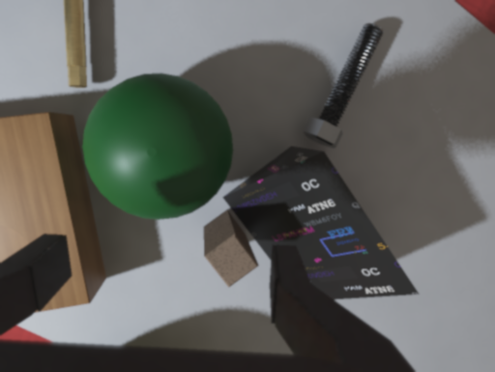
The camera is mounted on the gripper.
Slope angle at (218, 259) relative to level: 0°
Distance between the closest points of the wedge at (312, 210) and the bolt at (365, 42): 9mm
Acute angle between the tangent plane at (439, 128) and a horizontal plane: 0°
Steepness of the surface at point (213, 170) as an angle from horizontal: 49°
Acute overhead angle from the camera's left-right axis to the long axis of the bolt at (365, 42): 64°
